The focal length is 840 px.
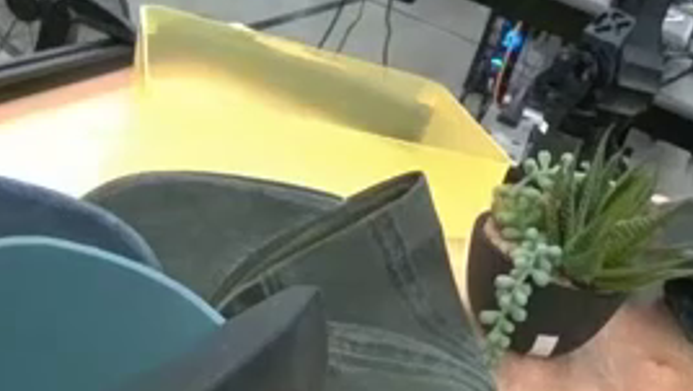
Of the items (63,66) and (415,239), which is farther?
(63,66)

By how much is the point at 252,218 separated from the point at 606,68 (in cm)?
40.2

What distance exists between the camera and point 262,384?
9.0 centimetres

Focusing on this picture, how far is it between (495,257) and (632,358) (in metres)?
0.131

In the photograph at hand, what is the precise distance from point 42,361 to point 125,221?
0.590 ft

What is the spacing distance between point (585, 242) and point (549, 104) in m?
0.314

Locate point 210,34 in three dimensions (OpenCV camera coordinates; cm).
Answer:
(-10.1, -12.5, 68.1)

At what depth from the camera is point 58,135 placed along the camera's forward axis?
0.574 m

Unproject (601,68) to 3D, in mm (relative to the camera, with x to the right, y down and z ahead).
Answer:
(220, -110, 695)

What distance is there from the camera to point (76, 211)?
0.391 m

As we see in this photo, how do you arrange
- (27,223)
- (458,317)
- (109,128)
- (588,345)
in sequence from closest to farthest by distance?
(27,223)
(458,317)
(588,345)
(109,128)

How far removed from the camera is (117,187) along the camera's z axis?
414 millimetres

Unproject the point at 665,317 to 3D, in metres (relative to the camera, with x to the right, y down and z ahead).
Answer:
(0.237, 0.092, 0.596)

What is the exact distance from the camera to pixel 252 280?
40.0cm

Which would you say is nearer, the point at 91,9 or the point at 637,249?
the point at 637,249

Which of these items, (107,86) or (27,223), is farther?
(107,86)

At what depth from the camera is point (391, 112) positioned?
2.433 ft

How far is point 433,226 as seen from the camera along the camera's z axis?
1.425 feet

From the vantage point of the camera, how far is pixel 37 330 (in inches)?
9.00

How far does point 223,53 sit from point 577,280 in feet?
1.184

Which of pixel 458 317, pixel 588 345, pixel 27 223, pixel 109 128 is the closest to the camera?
pixel 27 223

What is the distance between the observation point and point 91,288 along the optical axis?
226mm

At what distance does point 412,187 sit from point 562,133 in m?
0.363
